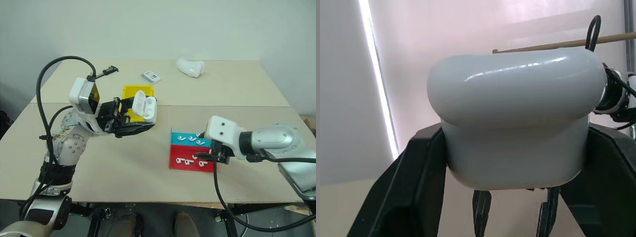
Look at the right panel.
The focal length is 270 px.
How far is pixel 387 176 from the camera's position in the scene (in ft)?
0.22

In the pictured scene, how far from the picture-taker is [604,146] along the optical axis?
0.08 m

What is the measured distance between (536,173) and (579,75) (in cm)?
3.6

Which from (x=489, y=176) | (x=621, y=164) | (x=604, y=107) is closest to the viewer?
(x=621, y=164)

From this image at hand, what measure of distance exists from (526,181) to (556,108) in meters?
0.03

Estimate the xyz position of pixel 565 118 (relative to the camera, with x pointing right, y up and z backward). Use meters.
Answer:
(0.026, 0.000, -0.078)

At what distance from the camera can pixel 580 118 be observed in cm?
8.2

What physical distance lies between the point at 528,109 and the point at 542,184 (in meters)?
0.03

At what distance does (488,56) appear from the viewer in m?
0.08

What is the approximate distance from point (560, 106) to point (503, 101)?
0.02 m

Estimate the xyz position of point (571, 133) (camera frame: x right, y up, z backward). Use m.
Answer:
(0.030, -0.005, -0.083)

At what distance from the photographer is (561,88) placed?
0.07 meters

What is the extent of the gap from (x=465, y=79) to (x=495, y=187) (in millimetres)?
42

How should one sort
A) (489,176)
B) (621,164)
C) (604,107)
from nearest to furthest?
(621,164) → (489,176) → (604,107)

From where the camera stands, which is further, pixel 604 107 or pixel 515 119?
pixel 604 107

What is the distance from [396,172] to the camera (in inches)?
2.70

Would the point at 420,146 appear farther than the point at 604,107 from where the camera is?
No

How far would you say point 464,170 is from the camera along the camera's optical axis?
92 mm

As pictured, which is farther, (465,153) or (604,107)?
(604,107)

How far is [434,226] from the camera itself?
7.7 centimetres

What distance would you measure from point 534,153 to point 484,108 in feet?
0.08

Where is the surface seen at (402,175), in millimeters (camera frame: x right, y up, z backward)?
(-19, -14, -67)

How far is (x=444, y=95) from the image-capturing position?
0.08 m
